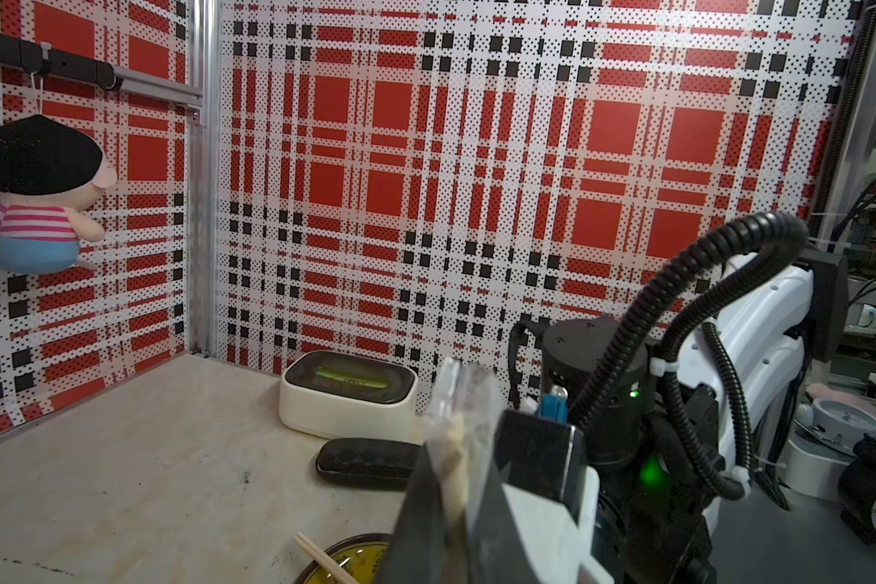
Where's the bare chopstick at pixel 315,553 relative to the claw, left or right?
It's left for the bare chopstick at pixel 315,553.
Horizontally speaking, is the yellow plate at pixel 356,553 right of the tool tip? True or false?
False
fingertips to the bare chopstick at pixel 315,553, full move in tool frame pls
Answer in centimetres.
You'd move 13.1 cm left, 32.8 cm down and 14.1 cm forward.
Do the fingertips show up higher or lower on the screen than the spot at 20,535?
In the photo, the fingertips appear higher than the spot at 20,535.
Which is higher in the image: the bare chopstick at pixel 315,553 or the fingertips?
The fingertips are higher in the image.
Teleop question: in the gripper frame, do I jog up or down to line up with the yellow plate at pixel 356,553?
To aim directly at the yellow plate at pixel 356,553, the end effector must shift, in its own frame, down.
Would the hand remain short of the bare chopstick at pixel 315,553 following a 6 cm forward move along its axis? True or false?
True
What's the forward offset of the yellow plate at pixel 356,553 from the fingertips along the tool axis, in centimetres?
15.0 cm forward.
